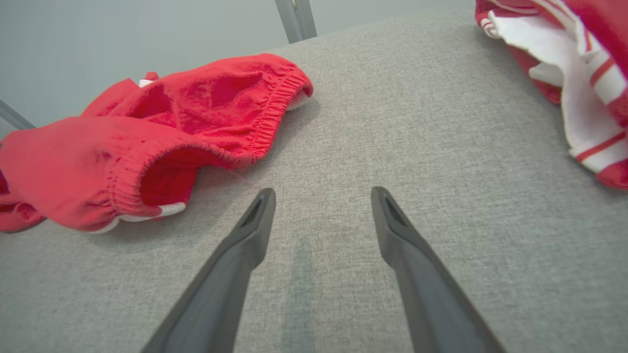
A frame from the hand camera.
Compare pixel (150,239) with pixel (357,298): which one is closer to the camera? pixel (357,298)
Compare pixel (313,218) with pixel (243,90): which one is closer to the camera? pixel (313,218)
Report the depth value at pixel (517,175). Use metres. 0.123 meters
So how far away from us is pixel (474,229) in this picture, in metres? 0.113 meters
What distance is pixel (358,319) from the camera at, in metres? 0.104 meters
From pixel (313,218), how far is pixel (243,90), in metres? 0.113 meters
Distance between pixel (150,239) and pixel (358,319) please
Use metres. 0.138 meters
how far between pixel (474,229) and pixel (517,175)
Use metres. 0.041 meters
